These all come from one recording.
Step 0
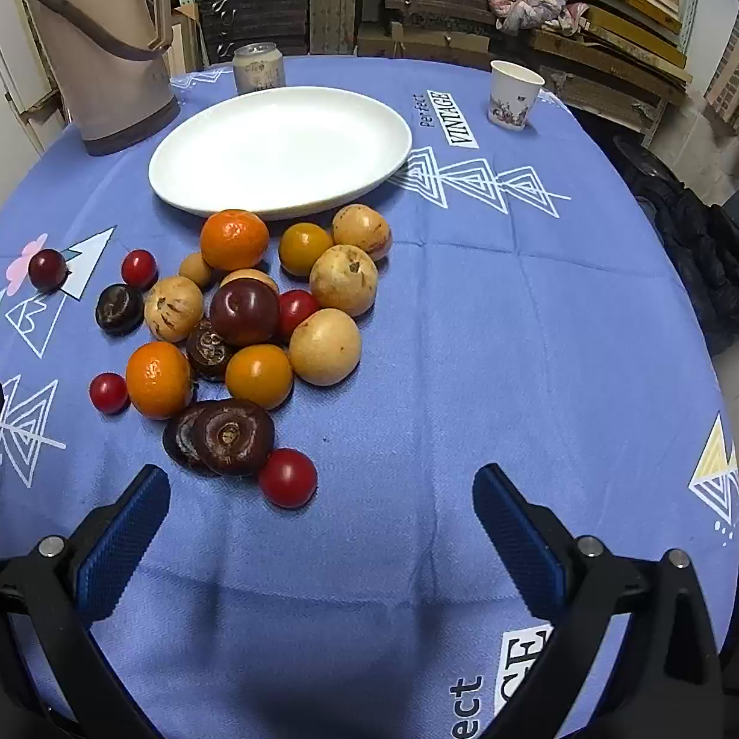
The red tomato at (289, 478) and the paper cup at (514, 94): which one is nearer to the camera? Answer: red tomato
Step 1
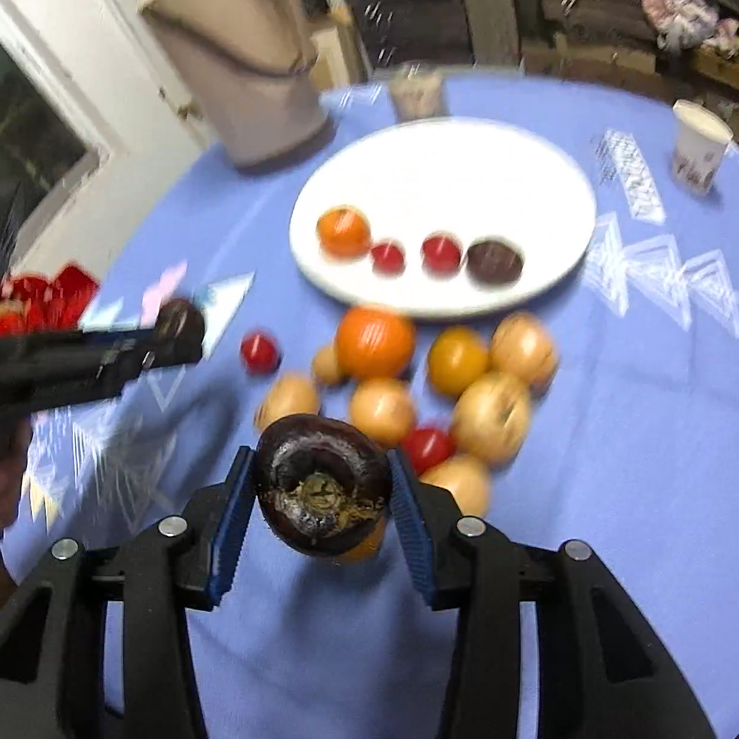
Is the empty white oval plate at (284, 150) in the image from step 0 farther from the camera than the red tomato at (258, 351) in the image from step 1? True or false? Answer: True
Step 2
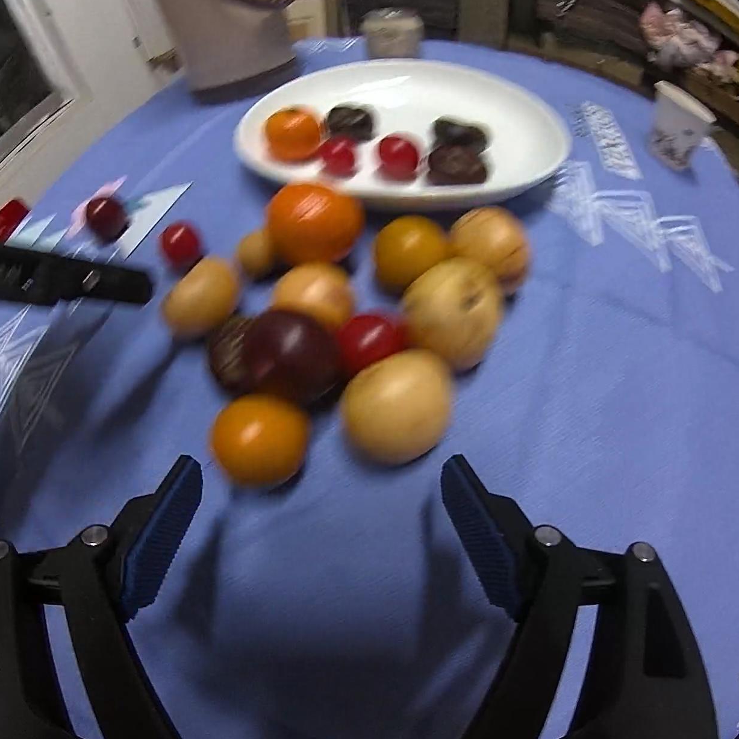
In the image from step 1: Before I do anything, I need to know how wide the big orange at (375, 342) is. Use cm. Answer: 4.7
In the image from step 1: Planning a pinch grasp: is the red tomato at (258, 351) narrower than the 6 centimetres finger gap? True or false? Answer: True
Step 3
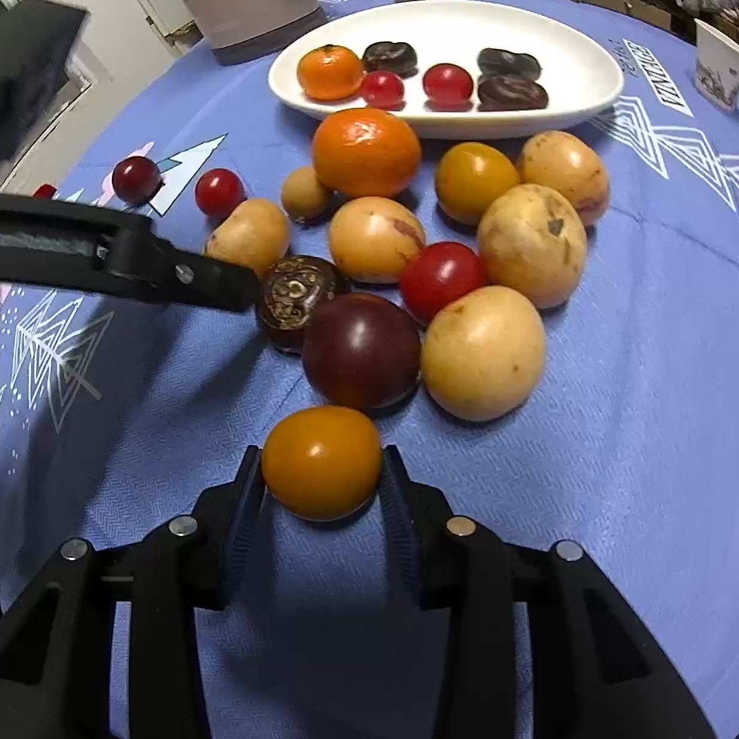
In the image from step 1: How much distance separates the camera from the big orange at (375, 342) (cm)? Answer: 19.9
